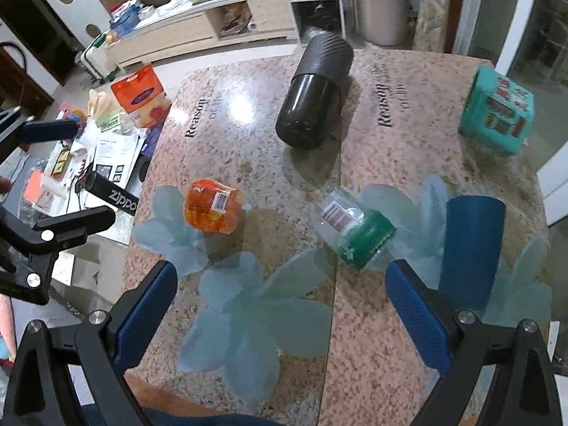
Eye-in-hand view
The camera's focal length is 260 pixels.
Measured in 3D, the distance from the green label located at (357, 232) to the orange packet located at (213, 203) is 6 inches.
The distance between the camera and the black cylinder located at (315, 99) comes out to 12 inches.
The width across the black cylinder located at (315, 99) works out to 3 inches.
Of the two, the dark blue cup located at (472, 243) and the orange packet located at (213, 203), the farther is the orange packet.
